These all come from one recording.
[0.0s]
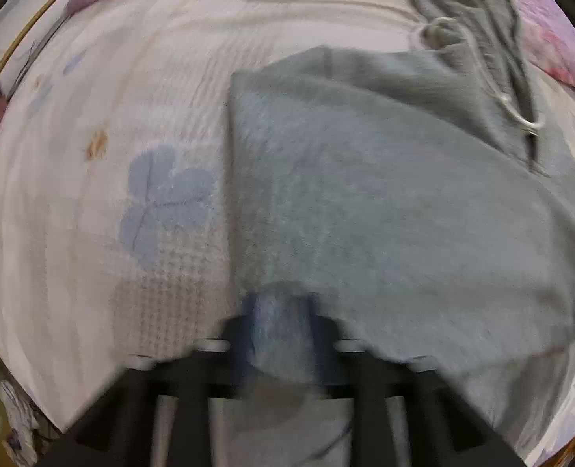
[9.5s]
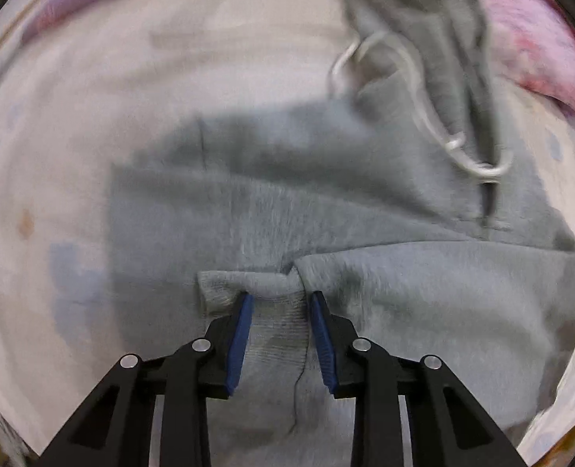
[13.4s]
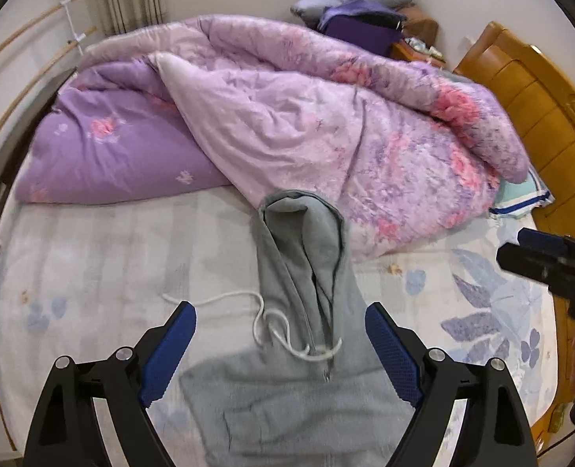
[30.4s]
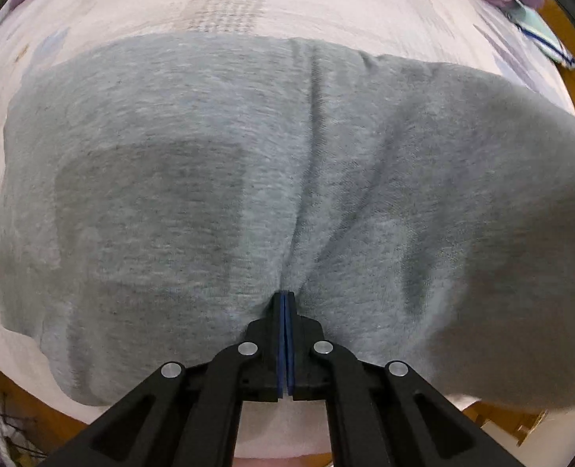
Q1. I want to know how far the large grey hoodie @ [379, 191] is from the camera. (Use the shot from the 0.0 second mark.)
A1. ~13.3 cm.

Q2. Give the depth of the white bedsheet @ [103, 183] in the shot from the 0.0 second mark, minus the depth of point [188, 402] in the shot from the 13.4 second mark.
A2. -16.7 cm.

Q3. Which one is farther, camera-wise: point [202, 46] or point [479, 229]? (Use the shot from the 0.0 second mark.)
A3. Point [202, 46].

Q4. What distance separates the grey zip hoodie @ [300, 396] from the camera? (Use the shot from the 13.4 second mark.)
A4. ~35.4 cm.

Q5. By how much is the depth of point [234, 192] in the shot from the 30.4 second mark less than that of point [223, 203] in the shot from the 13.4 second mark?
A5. 39.0 cm.

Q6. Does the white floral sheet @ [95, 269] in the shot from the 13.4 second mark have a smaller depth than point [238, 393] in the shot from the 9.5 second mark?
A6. No.

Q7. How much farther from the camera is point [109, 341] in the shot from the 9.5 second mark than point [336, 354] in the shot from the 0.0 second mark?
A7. 5.2 cm.

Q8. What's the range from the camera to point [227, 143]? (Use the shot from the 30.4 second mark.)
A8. ~11.1 cm.

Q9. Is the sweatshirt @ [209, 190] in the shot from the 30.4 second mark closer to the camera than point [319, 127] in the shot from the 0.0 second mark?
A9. Yes.

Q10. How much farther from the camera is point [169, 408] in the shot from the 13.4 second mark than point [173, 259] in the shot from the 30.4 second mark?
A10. 20.9 cm.

